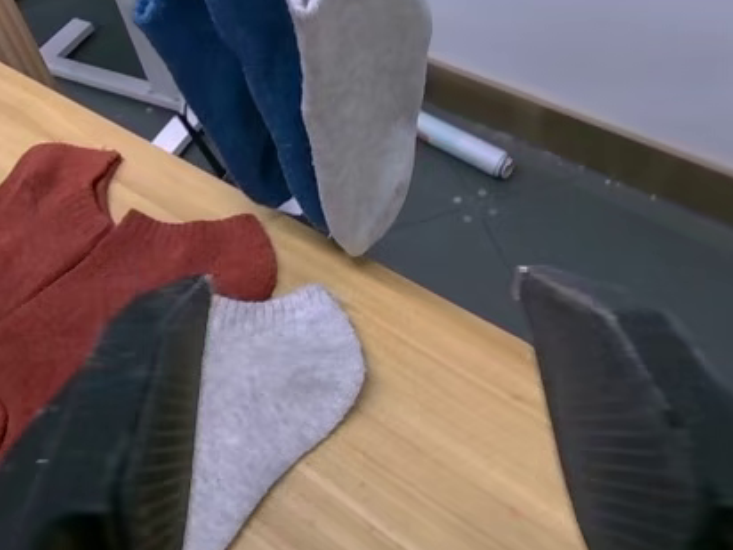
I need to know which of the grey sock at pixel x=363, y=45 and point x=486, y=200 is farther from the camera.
Point x=486, y=200
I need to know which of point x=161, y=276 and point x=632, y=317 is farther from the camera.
Point x=161, y=276
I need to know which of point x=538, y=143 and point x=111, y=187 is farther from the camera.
Point x=538, y=143
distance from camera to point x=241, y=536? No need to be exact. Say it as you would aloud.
Two hundred seventy-five millimetres
